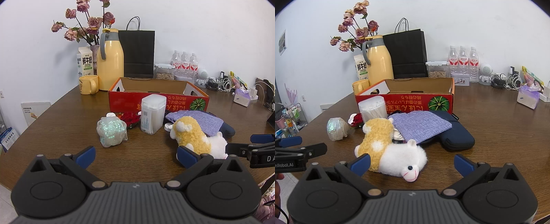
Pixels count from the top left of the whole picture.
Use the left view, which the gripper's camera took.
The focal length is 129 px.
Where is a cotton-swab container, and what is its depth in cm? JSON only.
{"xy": [153, 113], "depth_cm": 28.5}
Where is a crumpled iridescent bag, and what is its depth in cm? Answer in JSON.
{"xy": [111, 131], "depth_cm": 24.8}
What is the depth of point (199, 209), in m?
0.039
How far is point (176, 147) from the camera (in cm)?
27.2
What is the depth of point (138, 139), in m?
0.298
